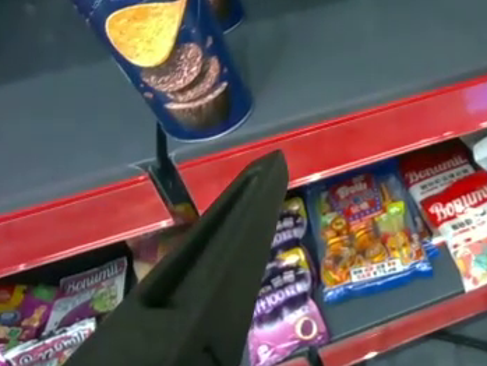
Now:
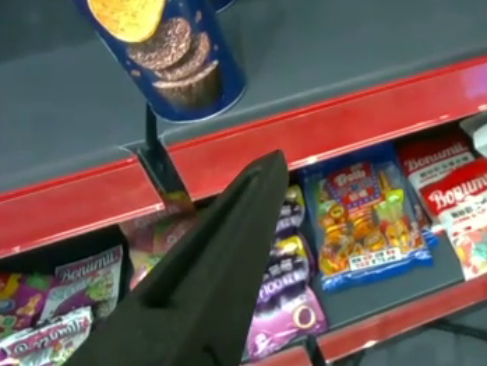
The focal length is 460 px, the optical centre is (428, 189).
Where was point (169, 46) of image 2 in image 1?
[181, 70]
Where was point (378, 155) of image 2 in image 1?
[380, 168]
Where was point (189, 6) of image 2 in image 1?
[200, 32]
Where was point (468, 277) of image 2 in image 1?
[468, 288]
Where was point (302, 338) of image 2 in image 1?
[303, 349]
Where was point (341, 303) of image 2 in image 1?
[342, 315]
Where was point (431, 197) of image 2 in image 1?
[432, 209]
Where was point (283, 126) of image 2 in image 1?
[289, 144]
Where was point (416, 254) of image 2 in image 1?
[417, 266]
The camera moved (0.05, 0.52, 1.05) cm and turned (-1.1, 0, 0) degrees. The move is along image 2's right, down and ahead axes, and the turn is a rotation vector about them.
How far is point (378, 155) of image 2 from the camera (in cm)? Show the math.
Same point in image 1: (380, 168)
Lens distortion: small
Corrected for the turn = (380, 168) rotated by (1.1, 0, 0) degrees = (380, 159)
Shift in y = 159 - 155 = 4 px, too small to triangulate
Estimated depth: about 75.5 cm
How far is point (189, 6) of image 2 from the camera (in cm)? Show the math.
Same point in image 1: (200, 32)
Lens distortion: small
Corrected for the turn = (200, 32) rotated by (1.1, 0, 0) degrees = (198, 22)
Shift in y = 22 - 6 = 16 px
Pixels from centre = 22 - 189 = -167 px
Depth = (focal length * move down - pixels from centre * move ahead) / shift = (460 * 0.52 - (-167) * 1.05) / 16 = (239.2 - (-175.35)) / 16 = 414.55 / 16 = 25.9 cm
